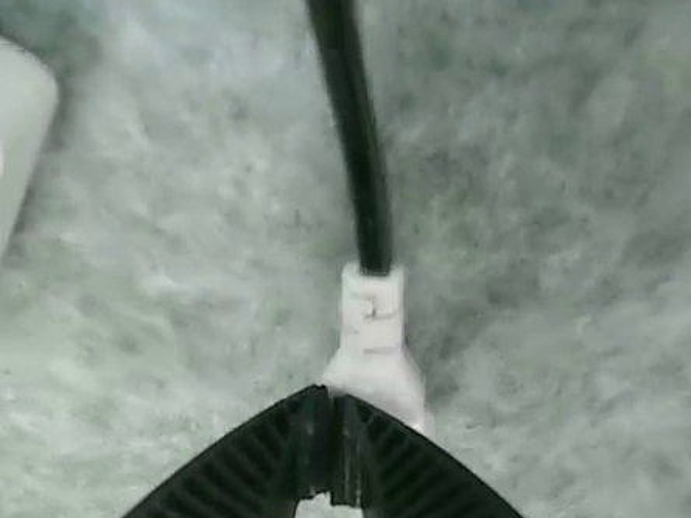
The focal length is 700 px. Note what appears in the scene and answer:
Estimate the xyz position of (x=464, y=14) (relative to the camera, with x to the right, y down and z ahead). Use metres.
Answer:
(0.017, -0.035, 0.102)

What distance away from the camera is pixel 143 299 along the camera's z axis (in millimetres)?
133

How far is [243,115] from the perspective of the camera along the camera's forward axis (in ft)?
0.377

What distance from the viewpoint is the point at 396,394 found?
12.7 centimetres

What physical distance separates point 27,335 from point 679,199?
122mm

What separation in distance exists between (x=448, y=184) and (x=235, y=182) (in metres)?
0.036

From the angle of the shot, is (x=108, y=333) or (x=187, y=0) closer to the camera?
(x=187, y=0)

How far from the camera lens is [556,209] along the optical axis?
0.382 ft

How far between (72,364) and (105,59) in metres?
0.063

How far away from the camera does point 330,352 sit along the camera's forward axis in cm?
13.9

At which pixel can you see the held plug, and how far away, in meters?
(377, 353), 0.124 meters

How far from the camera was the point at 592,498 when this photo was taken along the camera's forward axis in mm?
150

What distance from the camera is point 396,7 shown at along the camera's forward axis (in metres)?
0.102

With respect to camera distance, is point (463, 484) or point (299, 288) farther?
point (299, 288)

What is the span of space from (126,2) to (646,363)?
0.345 ft

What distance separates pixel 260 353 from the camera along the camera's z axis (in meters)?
0.139

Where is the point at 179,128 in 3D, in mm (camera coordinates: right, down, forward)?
(-27, -21, 116)
